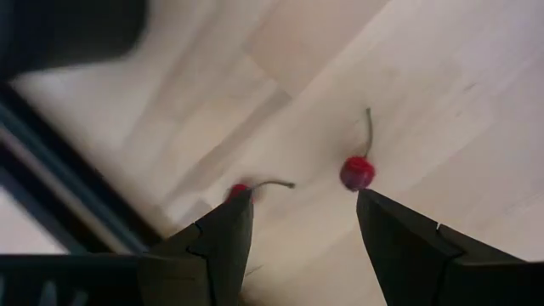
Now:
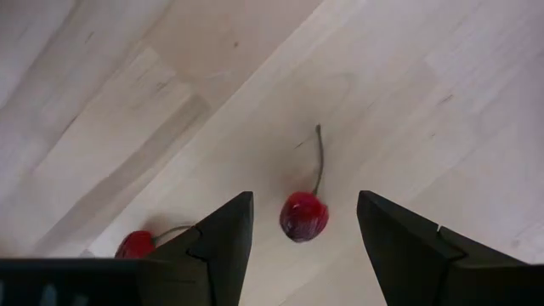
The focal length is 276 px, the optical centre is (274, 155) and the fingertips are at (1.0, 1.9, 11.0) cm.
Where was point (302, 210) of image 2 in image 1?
[356, 169]
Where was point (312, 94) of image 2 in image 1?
[364, 85]
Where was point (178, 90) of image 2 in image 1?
[267, 85]
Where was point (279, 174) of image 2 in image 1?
[337, 144]
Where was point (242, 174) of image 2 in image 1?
[310, 145]
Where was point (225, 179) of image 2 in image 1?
[297, 149]
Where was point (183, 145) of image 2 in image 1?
[268, 125]
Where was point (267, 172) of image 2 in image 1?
[329, 143]
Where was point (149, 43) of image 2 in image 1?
[248, 53]
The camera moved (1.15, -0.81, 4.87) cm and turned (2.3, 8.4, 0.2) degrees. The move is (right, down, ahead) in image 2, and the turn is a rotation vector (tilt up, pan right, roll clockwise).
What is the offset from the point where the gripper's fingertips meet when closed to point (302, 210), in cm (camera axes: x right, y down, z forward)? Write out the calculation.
In image 1: (356, 169)
Lens distortion: small
Without the rotation = (356, 169) rotated by (-2.3, -8.4, -0.2) degrees = (314, 179)
Disparity in y = 179 − 210 = -31 px
Pixels from centre = 179 − 155 = 24 px
Depth = (focal length × move down − pixels from centre × move ahead) ÷ disparity = (276 × (-0.81) − 24 × 4.87) ÷ (-31) = (-223.56 − 116.88) ÷ (-31) = -340.44 ÷ (-31) = 11.0 cm
Right of the camera = (x − centre x) × depth ÷ focal length = (302 − 274) × 11.0 ÷ 276 = 1.1 cm
Down from the camera = (y − centre y) × depth ÷ focal length = (210 − 155) × 11.0 ÷ 276 = 2.2 cm
Offset = (right, down, depth) − fingertips = (1.1, 2.2, 11.0) − (1.0, 1.9, 11.0) = (0.1, 0.3, 0.0) cm
If I closed now, would that point be between the fingertips? yes
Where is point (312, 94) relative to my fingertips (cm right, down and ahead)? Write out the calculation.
In image 1: (364, 85)
Lens distortion: small
Without the rotation = (364, 85) rotated by (-2.3, -8.4, -0.2) degrees = (320, 99)
Disparity in x = 320 − 312 = 8 px, too small to triangulate
Estimated depth ≈ 11.5 cm
Right of the camera = (x − centre x) × depth ÷ focal length = (312 − 274) × 11.5 ÷ 276 = 1.6 cm
Down from the camera = (y − centre y) × depth ÷ focal length = (94 − 155) × 11.5 ÷ 276 = -2.5 cm
Offset = (right, down, depth) − fingertips = (1.6, -2.5, 11.5) − (1.0, 1.9, 11.0) = (0.6, -4.4, 0.5) cm
If I closed now, would that point be between the fingertips? no
